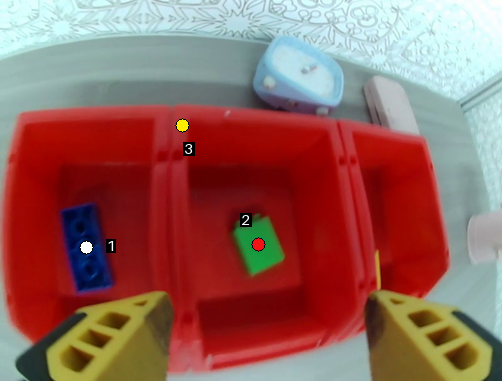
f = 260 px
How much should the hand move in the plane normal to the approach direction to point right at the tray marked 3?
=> That's 2 inches left and 2 inches up.
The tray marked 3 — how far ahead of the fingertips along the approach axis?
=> 3 inches along the approach axis.
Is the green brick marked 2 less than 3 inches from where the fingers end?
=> no
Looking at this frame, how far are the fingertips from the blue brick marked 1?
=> 6 inches.
